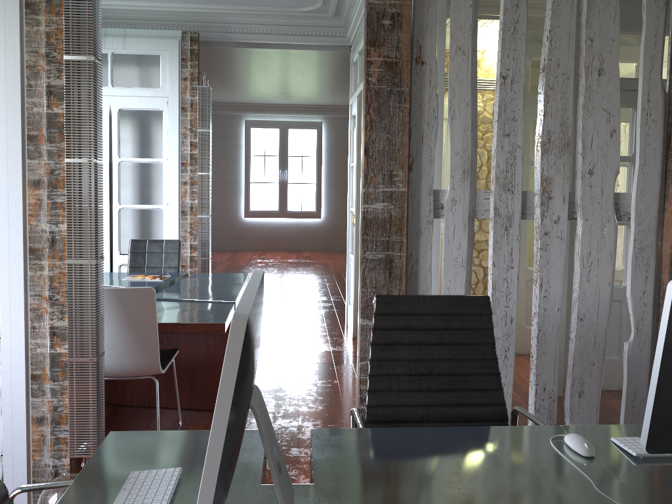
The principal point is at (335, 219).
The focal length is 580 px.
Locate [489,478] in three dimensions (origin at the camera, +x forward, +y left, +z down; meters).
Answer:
(1.35, -0.36, 0.60)

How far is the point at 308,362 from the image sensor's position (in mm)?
4585

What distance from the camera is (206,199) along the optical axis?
5.46m

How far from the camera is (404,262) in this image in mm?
2322

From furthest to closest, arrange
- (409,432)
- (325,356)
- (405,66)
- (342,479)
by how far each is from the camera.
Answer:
(325,356), (405,66), (409,432), (342,479)

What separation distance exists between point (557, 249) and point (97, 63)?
2.00 metres

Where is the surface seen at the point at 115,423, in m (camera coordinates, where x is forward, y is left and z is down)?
(3.38, 1.28, 1.19)

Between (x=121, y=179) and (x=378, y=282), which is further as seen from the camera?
(x=121, y=179)

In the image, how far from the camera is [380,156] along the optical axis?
2.29 meters

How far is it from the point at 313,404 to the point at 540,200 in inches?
81.9

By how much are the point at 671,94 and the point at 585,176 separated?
1.63 ft

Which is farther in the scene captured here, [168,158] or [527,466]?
[168,158]

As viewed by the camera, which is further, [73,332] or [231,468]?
[73,332]

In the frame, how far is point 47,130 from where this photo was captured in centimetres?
228

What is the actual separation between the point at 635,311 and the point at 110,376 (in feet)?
7.99

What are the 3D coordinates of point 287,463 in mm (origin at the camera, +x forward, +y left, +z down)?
(2928, 246, 1230)

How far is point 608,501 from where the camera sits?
1.26 metres

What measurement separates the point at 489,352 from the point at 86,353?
5.13 ft

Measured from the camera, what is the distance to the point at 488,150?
5.94m

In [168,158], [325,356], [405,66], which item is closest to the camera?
[405,66]

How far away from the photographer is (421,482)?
4.36ft

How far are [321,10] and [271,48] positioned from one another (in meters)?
0.84

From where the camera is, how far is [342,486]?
1305 millimetres
